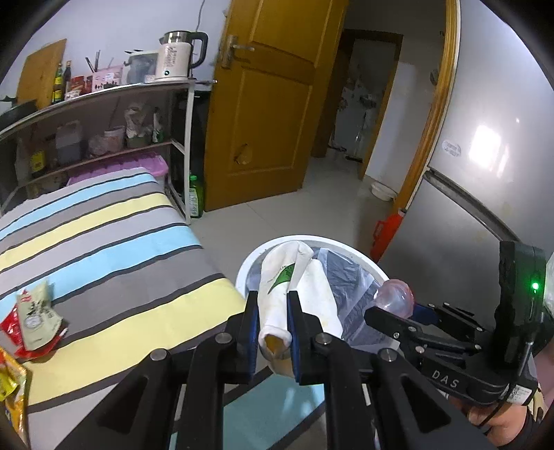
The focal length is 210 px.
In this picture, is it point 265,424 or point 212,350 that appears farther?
point 265,424

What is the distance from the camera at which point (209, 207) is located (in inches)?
47.47

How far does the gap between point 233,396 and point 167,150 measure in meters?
1.31

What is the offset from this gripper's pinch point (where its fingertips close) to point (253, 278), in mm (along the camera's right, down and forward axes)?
(-30, 18, 172)

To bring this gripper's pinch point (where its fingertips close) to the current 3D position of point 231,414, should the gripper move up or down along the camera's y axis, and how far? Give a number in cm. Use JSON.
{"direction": "down", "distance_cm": 8.5}

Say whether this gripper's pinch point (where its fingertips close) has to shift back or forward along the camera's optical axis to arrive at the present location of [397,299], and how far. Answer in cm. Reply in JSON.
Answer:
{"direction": "forward", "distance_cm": 3.5}

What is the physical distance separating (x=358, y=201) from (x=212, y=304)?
6.255ft

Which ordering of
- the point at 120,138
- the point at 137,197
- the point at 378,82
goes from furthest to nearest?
the point at 378,82
the point at 120,138
the point at 137,197

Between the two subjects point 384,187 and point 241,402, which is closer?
point 241,402

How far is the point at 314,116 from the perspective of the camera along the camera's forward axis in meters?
1.29

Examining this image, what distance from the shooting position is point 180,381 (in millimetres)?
61

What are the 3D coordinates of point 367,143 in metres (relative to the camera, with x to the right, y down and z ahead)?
(1.593, -1.703, 3.134)

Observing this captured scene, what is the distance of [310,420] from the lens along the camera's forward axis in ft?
0.37

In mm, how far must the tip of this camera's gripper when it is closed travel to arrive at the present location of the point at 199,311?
83

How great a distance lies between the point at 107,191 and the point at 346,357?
415mm

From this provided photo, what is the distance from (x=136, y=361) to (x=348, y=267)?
0.35 m

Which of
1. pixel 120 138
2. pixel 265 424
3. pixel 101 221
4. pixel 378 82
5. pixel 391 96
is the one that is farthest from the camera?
pixel 378 82

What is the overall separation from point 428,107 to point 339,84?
50.26 inches

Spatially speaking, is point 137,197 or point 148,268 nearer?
point 148,268

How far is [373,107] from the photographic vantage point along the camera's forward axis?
9.284 ft

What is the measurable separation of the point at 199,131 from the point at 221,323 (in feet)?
3.57

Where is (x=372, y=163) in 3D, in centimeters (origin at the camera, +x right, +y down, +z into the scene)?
(116.3, -93.0, 222.4)

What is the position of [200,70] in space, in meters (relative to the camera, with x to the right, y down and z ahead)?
(-0.453, -1.057, 0.929)

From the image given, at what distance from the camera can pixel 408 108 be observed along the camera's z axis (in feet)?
5.26

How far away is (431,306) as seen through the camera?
0.16 metres

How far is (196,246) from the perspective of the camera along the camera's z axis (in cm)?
23.7

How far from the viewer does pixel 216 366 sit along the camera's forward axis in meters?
0.06
